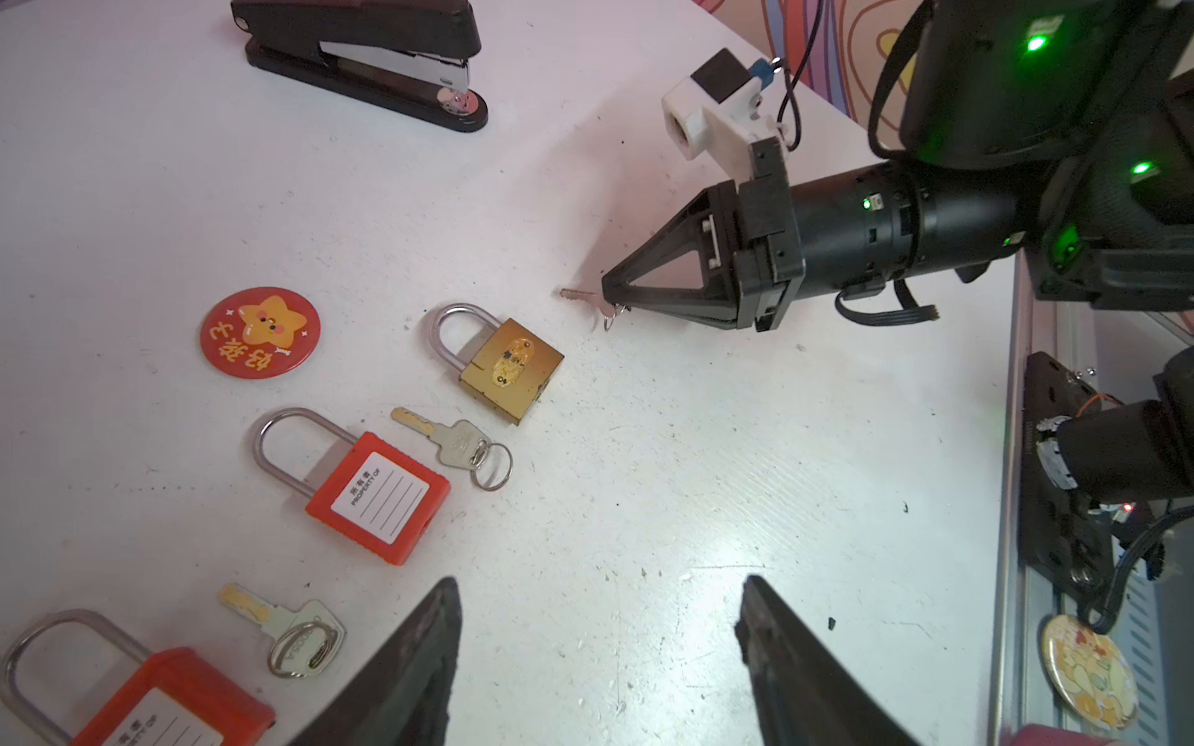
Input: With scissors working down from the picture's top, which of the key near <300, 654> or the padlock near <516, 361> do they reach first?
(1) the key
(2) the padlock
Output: (2) the padlock
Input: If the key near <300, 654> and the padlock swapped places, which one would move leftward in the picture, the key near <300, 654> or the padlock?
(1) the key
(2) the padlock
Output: (2) the padlock
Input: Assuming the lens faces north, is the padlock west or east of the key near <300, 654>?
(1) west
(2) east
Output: (2) east
